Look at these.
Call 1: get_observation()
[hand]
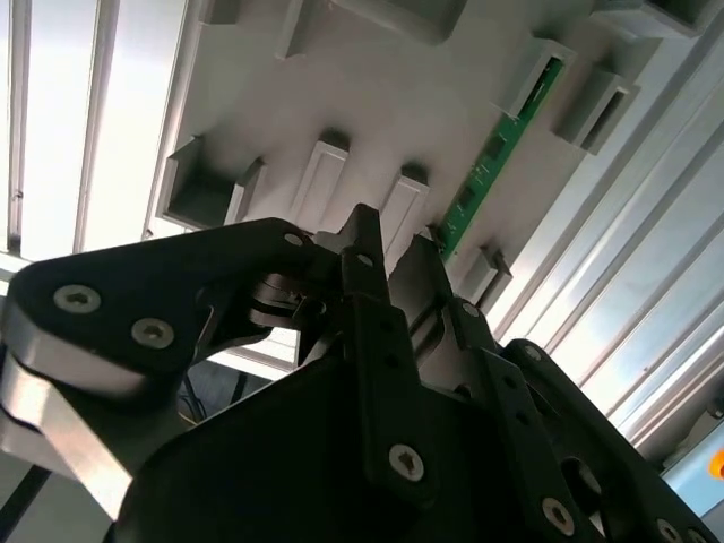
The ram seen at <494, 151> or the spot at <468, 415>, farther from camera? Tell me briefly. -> The ram seen at <494, 151>.
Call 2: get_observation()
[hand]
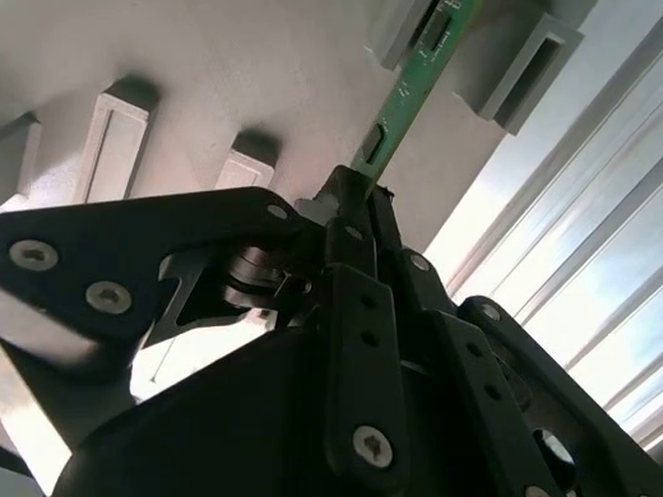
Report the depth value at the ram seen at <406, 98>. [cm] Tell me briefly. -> The camera is 15.8 centimeters from the ram seen at <406, 98>.
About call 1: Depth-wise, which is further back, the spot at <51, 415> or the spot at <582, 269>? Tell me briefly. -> The spot at <582, 269>, it's more distant.
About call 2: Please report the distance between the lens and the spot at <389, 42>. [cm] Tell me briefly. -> Estimated at 16.0 centimeters.
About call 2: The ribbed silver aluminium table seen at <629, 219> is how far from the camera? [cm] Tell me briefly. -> 21.4 centimeters from the camera.
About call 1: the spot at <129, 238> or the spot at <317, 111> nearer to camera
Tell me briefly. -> Should be the spot at <317, 111>.
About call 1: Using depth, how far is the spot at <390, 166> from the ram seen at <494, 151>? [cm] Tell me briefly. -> The distance is about 5.5 centimeters.
